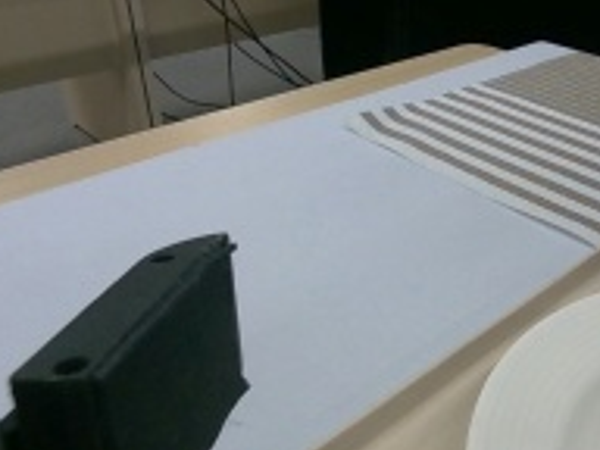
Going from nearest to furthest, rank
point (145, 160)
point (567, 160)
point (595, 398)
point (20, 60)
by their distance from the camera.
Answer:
1. point (595, 398)
2. point (567, 160)
3. point (145, 160)
4. point (20, 60)

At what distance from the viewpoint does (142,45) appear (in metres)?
1.796

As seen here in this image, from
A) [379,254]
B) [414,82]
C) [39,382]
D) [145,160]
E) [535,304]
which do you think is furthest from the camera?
[414,82]

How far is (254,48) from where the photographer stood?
2.012 m

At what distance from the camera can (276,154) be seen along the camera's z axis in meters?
0.483

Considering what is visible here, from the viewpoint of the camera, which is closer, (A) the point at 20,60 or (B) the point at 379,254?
(B) the point at 379,254

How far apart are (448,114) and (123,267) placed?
0.281 m

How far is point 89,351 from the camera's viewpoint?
7.6cm

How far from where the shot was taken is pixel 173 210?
1.385 ft

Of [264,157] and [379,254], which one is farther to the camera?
[264,157]

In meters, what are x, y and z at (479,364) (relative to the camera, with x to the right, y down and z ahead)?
(0.076, 0.059, 0.280)

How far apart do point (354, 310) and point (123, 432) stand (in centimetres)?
25.7

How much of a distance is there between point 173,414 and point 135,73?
6.007 feet

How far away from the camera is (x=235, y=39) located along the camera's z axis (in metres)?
1.956

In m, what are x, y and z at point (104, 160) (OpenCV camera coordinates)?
(-0.128, -0.043, 0.493)

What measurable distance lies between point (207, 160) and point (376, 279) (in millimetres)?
179

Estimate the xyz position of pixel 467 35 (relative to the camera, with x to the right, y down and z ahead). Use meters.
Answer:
(0.308, -0.351, 1.221)

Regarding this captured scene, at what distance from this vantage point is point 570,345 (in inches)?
10.09

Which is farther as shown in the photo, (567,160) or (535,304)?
(567,160)

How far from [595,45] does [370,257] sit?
2.574 feet

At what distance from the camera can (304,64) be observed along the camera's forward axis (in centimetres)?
210.8

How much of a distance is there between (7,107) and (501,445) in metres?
2.475

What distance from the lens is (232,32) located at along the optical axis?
1947mm
